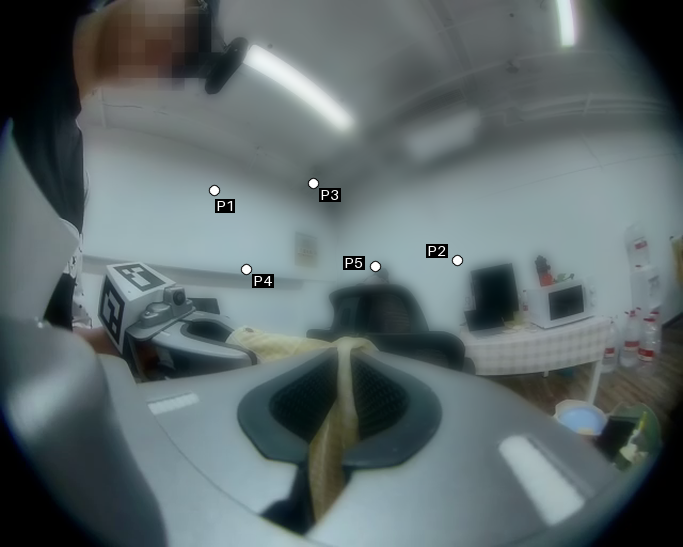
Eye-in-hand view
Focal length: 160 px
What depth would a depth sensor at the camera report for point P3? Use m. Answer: Roughly 2.64m
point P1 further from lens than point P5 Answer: No
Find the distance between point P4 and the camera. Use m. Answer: Roughly 1.85m
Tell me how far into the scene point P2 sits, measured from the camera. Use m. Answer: Roughly 1.75m
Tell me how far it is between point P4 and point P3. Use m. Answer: Roughly 1.86m
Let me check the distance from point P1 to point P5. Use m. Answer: Roughly 2.54m
